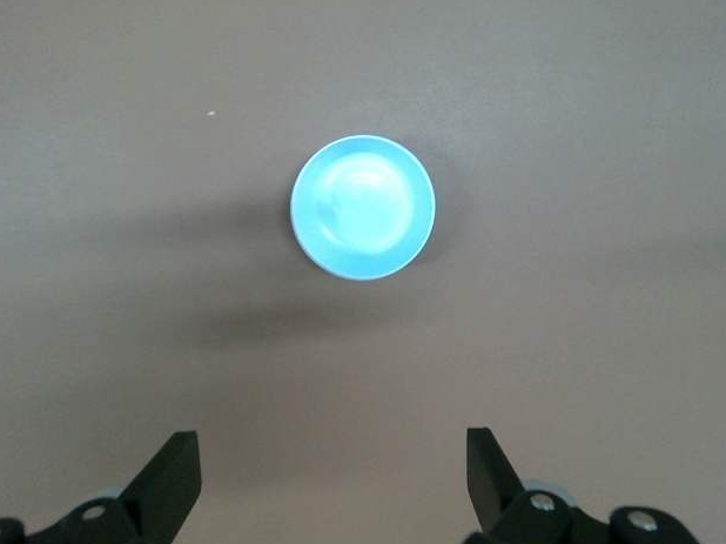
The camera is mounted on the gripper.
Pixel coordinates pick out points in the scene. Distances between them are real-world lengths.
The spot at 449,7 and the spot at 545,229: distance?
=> around 21 centimetres
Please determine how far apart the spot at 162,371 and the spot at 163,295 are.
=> around 8 centimetres
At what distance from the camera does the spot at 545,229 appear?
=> around 43 centimetres
